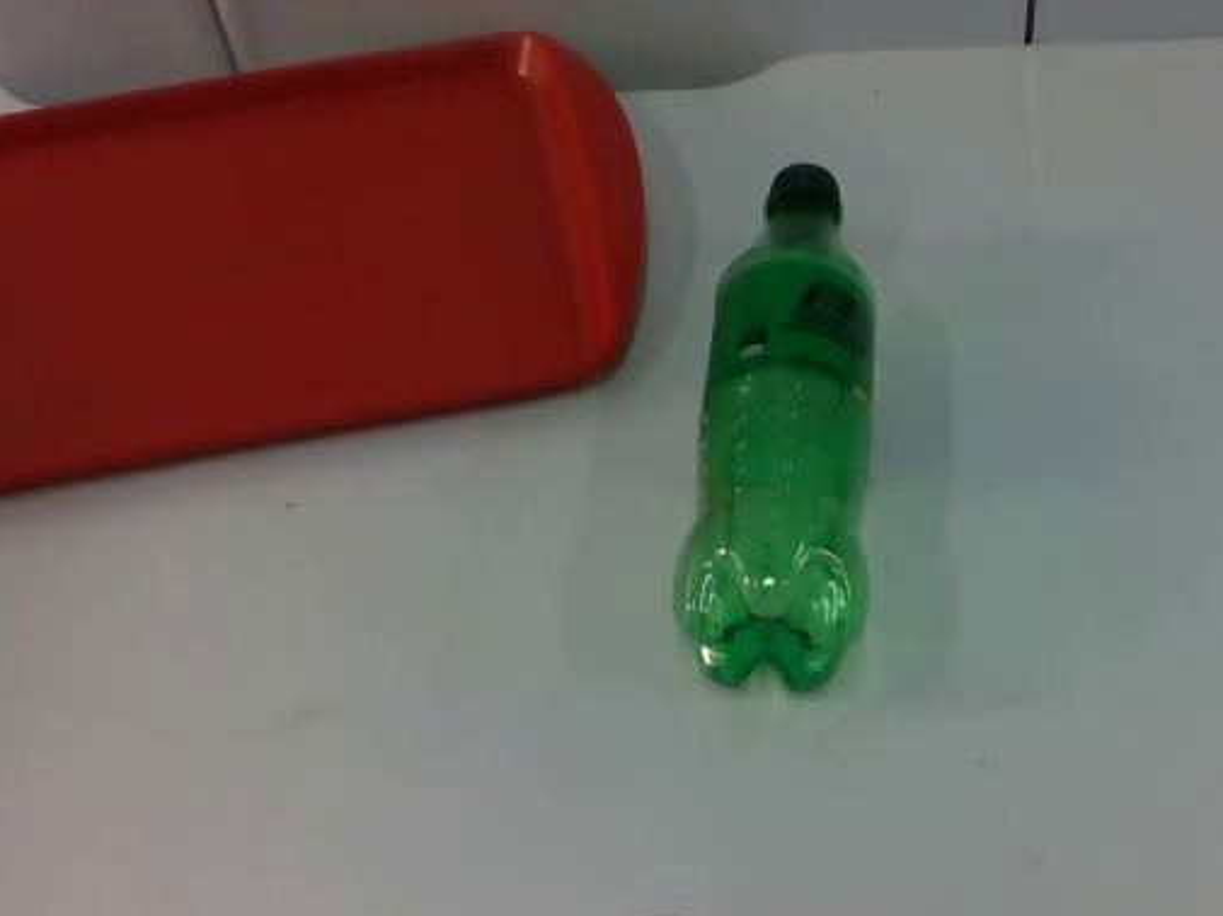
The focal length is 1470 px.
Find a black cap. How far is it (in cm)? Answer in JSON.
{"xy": [805, 187], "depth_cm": 59.5}
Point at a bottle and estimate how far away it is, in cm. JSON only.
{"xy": [773, 568], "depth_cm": 45.4}
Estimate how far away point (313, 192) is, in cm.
67.8
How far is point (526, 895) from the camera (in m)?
0.442
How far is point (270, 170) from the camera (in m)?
0.691
